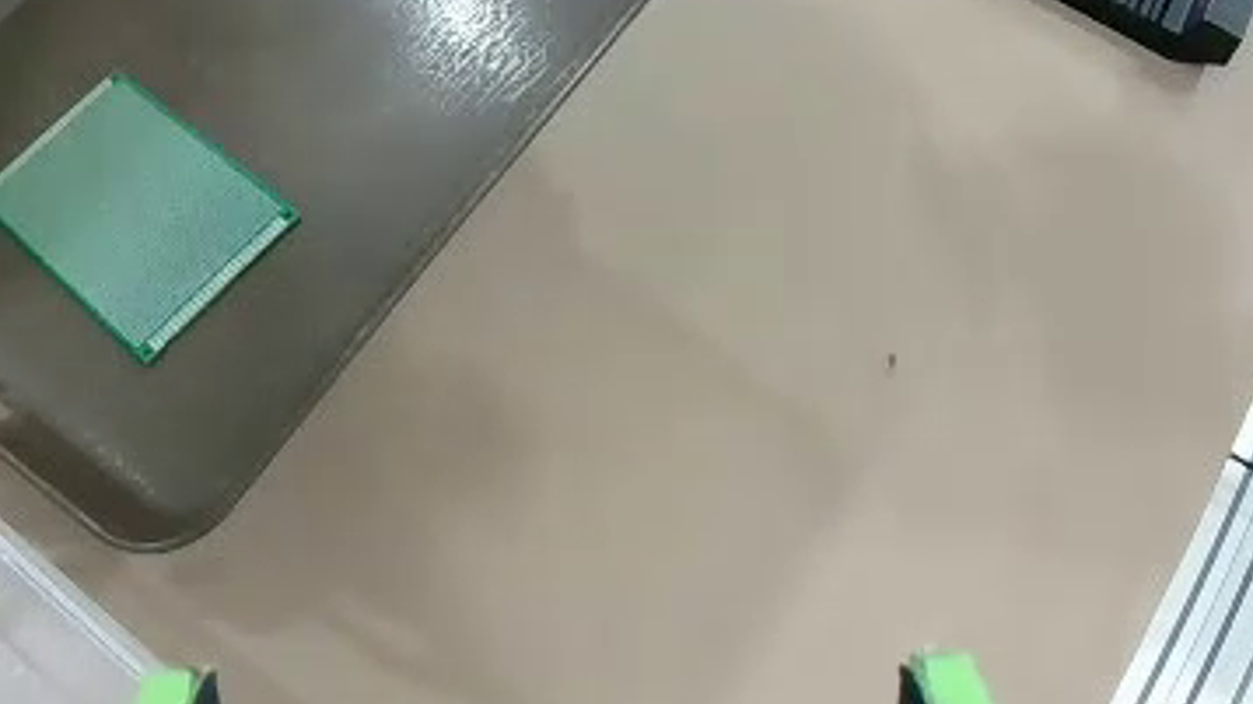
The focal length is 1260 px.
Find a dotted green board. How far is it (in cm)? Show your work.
Pixel: (120, 197)
Edges: (63, 282), (204, 141)
Apparent span = √((204 − 63)² + (282 − 141)²) = 199 px
Real span ≈ 8.7 cm
Distance = focal length × real span / apparent span = 1260 × 8.7 / 199 = 55.1 cm
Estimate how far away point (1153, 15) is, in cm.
71.6
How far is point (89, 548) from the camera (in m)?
0.591
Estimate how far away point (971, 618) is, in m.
0.577
